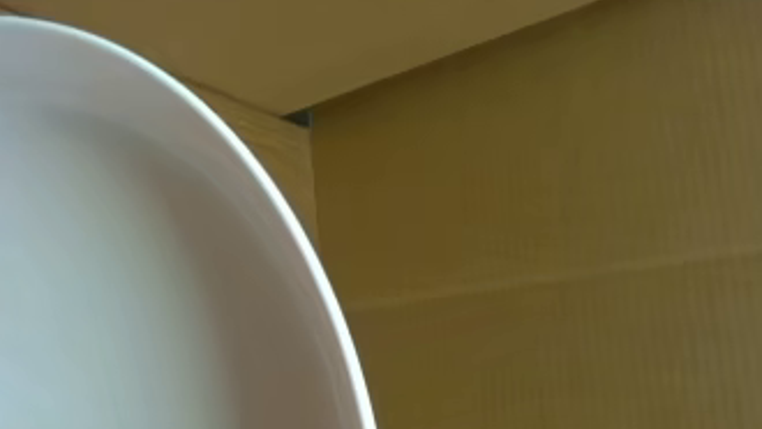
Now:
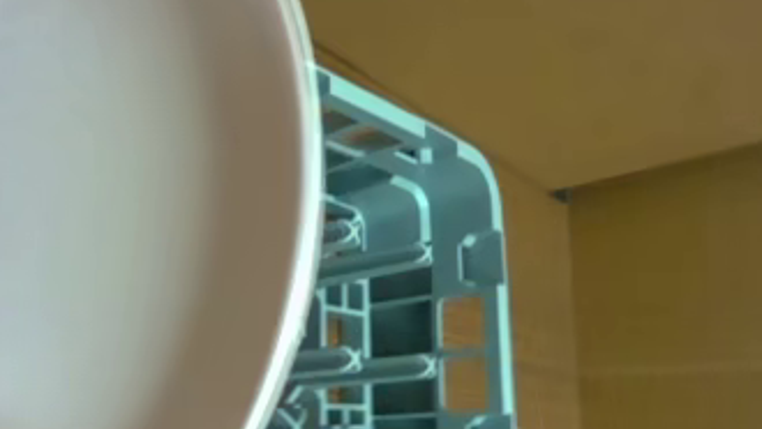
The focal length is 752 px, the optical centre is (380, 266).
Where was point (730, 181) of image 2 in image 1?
[459, 93]
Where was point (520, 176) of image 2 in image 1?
[241, 102]
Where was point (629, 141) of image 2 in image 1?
[335, 56]
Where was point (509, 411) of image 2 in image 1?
hidden
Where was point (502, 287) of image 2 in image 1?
hidden
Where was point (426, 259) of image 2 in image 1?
hidden
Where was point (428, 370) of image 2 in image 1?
hidden
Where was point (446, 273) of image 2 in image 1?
hidden
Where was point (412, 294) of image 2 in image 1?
hidden
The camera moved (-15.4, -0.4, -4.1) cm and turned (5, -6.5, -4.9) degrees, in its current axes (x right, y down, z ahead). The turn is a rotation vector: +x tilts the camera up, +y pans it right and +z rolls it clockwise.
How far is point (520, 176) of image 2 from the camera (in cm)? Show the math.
Match in image 1: (241, 102)
Lens distortion: small
With the camera's turn undone = (241, 102) rotated by (-5, 6.5, 4.9) degrees = (340, 164)
Parallax in x = 340 − 520 = -180 px
Pixels from centre = 340 − 380 = -40 px
Depth = (focal length × move right − pixels from centre × move ahead) / parallax = (752 × (-15.4) − (-40) × (-4.1)) / (-180) = (-11580.8 − 164) / (-180) = -11744.8 / (-180) = 65.2 cm
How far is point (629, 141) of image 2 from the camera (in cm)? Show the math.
Match in image 1: (335, 56)
Lens distortion: small
With the camera's turn undone = (335, 56) rotated by (-5, 6.5, 4.9) degrees = (435, 126)
Parallax in x = 435 − 629 = -194 px
Pixels from centre = 435 − 380 = 55 px
Depth = (focal length × move right − pixels from centre × move ahead) / parallax = (752 × (-15.4) − 55 × (-4.1)) / (-194) = (-11580.8 − (-225.5)) / (-194) = -11355.3 / (-194) = 58.5 cm
